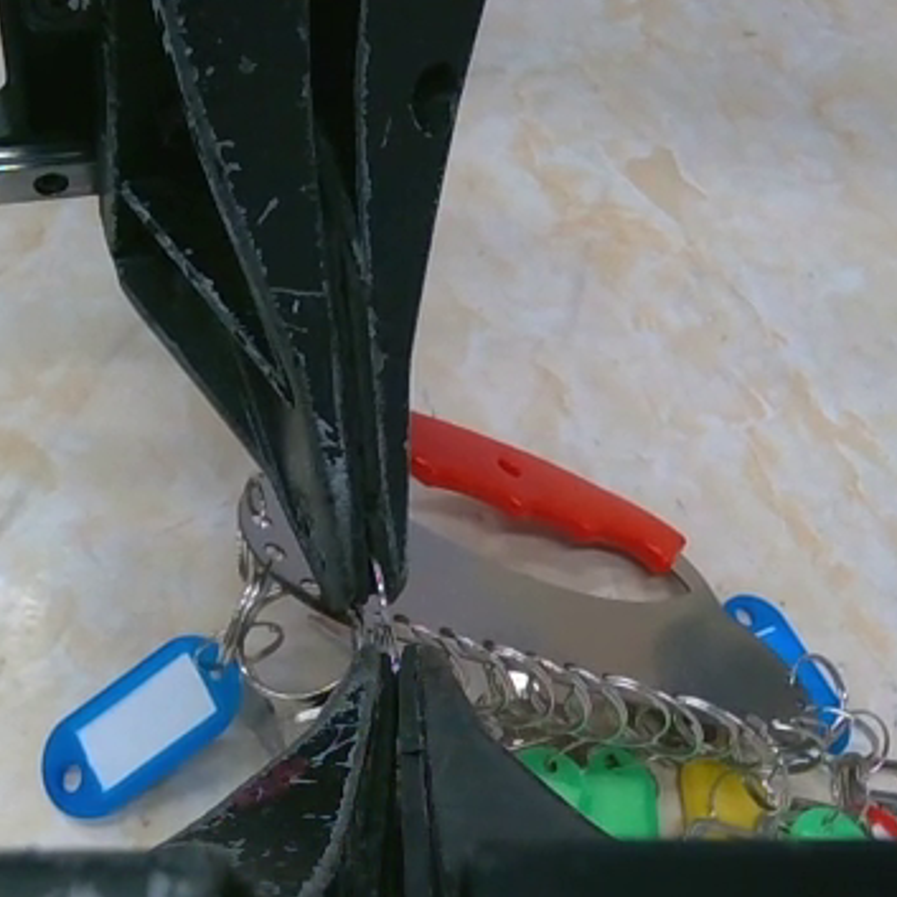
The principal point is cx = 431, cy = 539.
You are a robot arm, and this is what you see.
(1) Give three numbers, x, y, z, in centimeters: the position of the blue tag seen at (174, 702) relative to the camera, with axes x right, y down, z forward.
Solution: (-5.3, 3.3, 20.3)
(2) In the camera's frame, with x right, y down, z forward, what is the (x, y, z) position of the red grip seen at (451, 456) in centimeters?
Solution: (0.5, -2.1, 25.2)
